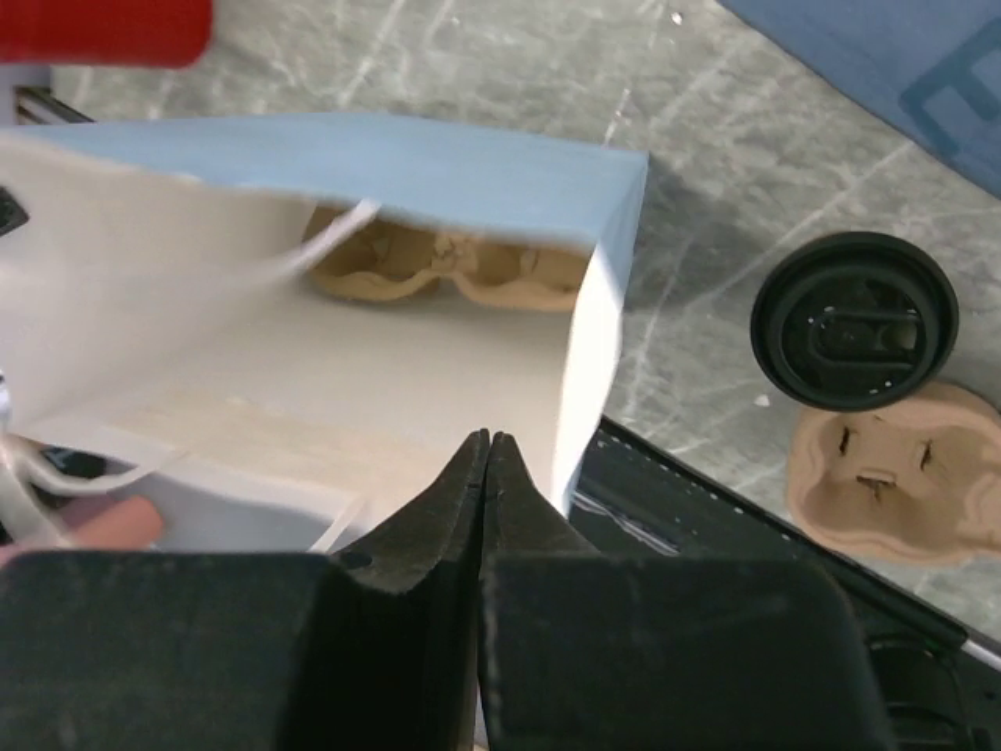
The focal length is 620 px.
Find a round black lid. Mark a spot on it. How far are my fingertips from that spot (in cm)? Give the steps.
Where the fingertips would meet: pixel (490, 448), depth ≈ 14.9 cm
Round black lid: pixel (856, 313), depth ≈ 27.6 cm
Forward = object depth - fingertip depth = 27.6 - 14.9 = 12.7 cm
Right of the fingertips ≈ 16.1 cm
Down from the fingertips ≈ -4.5 cm
Straight-line distance = √(forward² + right² + down²) = √(12.7² + 16.1² + (-4.5)²) = 21.0 cm
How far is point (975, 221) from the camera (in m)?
0.333
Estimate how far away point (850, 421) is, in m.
0.372
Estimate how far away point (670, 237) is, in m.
0.400
